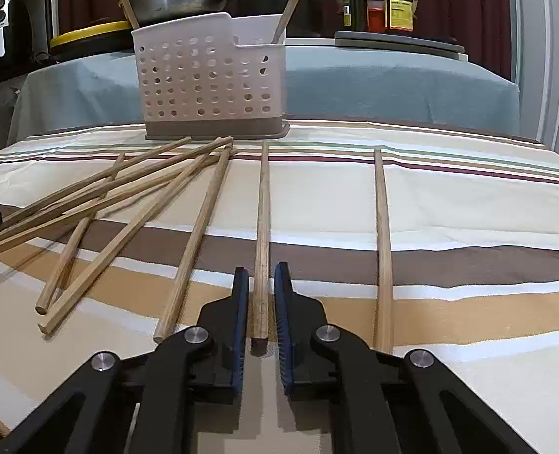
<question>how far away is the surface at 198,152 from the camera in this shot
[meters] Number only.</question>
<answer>0.277</answer>
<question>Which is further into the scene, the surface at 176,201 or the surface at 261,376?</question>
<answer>surface at 176,201</answer>
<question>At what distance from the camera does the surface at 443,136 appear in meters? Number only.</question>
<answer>0.340</answer>
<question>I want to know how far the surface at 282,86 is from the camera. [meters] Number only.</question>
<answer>0.312</answer>
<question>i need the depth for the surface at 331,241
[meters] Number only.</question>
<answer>0.163</answer>
